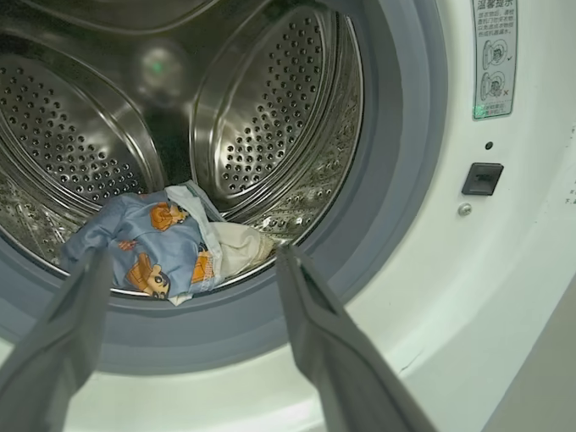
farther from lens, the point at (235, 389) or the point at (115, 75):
The point at (115, 75).
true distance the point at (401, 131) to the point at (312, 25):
336 mm.
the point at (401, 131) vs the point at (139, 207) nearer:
The point at (401, 131).
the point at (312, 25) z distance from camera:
525 mm.
